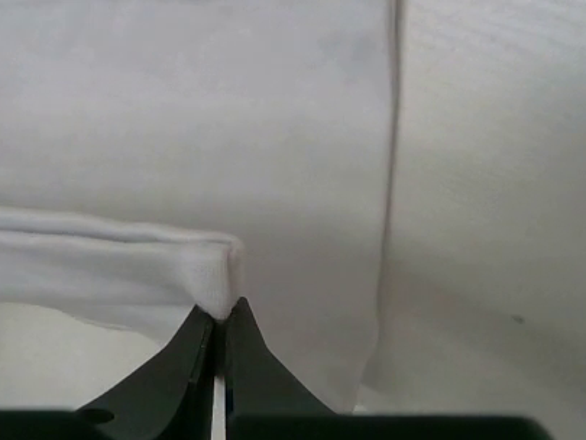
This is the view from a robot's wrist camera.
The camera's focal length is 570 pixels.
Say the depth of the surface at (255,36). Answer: Around 24.3 cm.
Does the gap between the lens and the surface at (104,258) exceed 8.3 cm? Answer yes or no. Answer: Yes.
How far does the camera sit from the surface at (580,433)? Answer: Around 22.1 cm.
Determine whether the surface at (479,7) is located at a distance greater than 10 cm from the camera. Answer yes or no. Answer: Yes.
